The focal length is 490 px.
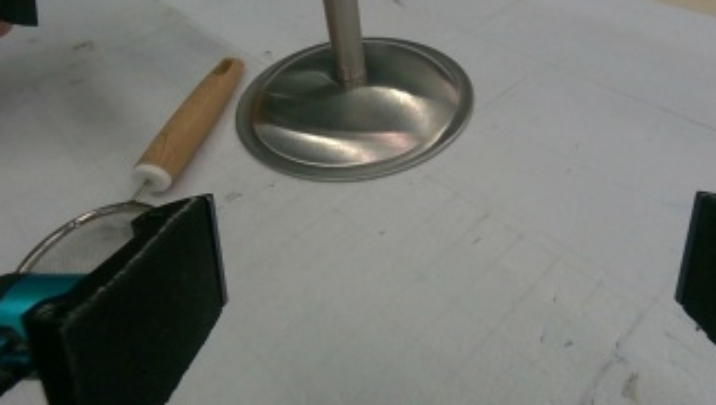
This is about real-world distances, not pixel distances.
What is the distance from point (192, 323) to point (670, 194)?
229mm

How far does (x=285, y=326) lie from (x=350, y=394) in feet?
0.13

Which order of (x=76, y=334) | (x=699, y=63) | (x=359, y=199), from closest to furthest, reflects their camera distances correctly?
(x=76, y=334) → (x=359, y=199) → (x=699, y=63)

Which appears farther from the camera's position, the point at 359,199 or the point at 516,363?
the point at 359,199

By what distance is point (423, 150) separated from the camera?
0.26 m

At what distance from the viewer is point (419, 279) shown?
209 millimetres

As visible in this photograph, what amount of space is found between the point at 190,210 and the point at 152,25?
1.273ft

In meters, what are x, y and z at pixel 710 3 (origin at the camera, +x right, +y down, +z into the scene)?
(0.281, -0.159, 0.358)

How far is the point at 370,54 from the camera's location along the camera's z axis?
33.2 centimetres

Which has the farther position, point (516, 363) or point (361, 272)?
point (361, 272)

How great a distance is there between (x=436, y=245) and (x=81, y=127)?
243 millimetres

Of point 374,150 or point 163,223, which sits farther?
point 374,150

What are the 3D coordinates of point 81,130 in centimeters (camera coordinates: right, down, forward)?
(-17.4, -4.6, 31.8)

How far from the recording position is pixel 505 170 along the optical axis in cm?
24.8

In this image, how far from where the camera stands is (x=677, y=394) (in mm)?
162

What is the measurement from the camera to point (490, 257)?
212 mm

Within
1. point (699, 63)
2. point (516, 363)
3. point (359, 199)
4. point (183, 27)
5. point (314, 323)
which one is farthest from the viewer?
point (183, 27)

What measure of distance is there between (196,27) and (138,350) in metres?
0.38

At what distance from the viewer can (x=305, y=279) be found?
0.712ft

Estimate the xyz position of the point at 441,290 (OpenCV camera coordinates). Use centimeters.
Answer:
(3.6, 3.7, 20.4)

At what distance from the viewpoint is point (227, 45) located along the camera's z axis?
0.38m

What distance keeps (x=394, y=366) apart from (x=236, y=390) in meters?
0.06

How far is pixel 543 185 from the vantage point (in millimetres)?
237
